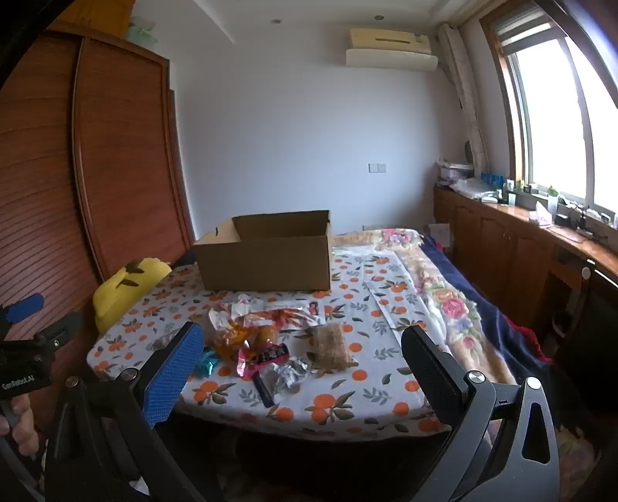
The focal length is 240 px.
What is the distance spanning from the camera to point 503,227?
106.9 centimetres

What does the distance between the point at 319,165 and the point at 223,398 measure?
2116 millimetres

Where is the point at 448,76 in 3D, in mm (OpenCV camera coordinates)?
(1471, -1815, 1539)

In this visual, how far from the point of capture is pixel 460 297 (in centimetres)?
78.2

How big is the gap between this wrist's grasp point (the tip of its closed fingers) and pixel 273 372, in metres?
0.207

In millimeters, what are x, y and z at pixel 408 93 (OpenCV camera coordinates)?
(1015, -1555, 1719)

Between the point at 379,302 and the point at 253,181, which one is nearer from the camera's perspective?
the point at 379,302

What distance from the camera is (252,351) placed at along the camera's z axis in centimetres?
32.8

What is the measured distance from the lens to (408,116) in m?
1.814

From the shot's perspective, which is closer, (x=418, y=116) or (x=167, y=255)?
(x=167, y=255)

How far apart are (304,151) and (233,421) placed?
216.1 centimetres

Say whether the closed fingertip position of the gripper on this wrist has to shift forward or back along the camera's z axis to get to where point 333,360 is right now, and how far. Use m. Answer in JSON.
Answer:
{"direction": "forward", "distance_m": 0.171}

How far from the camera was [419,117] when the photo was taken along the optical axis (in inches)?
70.96

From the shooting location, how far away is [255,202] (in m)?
2.277

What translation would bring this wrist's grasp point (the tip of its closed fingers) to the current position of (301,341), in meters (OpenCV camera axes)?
(-0.004, 0.101, 0.236)

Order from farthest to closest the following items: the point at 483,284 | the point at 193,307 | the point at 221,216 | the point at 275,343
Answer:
the point at 221,216
the point at 483,284
the point at 193,307
the point at 275,343

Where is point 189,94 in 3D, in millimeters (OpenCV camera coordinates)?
(-1183, -1680, 1847)

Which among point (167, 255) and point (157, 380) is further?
point (167, 255)

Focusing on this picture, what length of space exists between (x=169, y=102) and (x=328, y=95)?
1.395 m

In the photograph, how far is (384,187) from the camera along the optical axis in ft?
6.935

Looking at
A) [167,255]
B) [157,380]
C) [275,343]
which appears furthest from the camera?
[167,255]

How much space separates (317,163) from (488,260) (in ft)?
5.452

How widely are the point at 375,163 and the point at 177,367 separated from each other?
2281 mm

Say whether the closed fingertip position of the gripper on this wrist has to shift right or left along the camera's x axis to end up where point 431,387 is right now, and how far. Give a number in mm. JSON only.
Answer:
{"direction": "right", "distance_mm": 47}

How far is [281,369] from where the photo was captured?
293 millimetres

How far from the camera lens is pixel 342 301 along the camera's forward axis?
45.9cm

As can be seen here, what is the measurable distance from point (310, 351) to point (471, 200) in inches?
68.58
